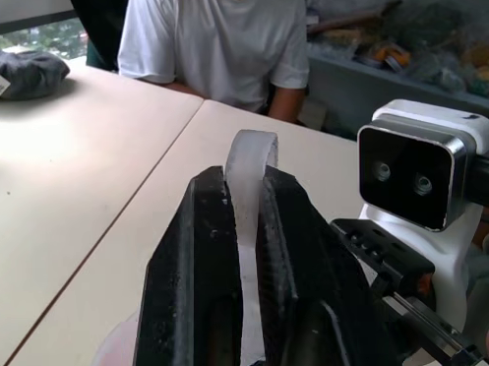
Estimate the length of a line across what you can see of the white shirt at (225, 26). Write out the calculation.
Physical span ≈ 45.4 cm
Opposite edges: (129, 4), (305, 44)
Span in pixels = √((305 - 129)² + (44 - 4)²) = 180 px
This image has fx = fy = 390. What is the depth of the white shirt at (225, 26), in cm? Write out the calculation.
Distance from the camera = focal length · physical span / span in pixels = 390 · 45.4 / 180 = 98.4 cm
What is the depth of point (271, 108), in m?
1.070
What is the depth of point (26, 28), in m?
1.097
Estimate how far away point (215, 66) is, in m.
0.950
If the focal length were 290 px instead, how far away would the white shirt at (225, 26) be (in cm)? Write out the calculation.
Distance from the camera = focal length · physical span / span in pixels = 290 · 45.4 / 180 = 73.1 cm
